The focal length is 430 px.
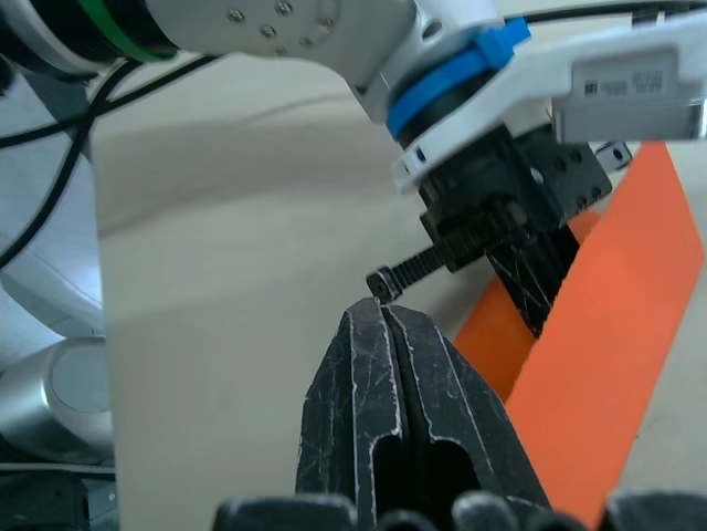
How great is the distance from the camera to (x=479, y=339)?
0.550ft

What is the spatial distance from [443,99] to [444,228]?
4.4 cm

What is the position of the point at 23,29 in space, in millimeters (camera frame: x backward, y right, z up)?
(-164, -127, 90)

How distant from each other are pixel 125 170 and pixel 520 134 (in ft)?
0.651

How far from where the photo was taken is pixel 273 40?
0.159 metres

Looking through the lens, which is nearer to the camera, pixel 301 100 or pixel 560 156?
pixel 560 156

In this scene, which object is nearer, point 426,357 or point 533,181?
point 426,357

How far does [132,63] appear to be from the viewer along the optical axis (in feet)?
0.673

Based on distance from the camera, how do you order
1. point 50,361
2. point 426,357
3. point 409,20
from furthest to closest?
point 50,361
point 409,20
point 426,357

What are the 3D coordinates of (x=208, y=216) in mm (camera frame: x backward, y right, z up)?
(-213, -72, 23)

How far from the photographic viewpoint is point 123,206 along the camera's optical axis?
0.717 ft

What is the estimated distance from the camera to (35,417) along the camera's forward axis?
1.067 ft

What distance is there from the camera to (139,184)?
22.5 centimetres

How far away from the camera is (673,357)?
161mm

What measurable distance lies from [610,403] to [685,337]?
59 millimetres

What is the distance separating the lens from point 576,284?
0.123 metres

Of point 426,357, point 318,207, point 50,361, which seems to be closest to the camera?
point 426,357

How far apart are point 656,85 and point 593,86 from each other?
0.014 metres

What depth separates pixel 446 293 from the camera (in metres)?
0.184

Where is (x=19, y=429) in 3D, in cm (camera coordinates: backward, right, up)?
(-32.2, -25.3, -12.6)

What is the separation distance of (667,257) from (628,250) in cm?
2.6
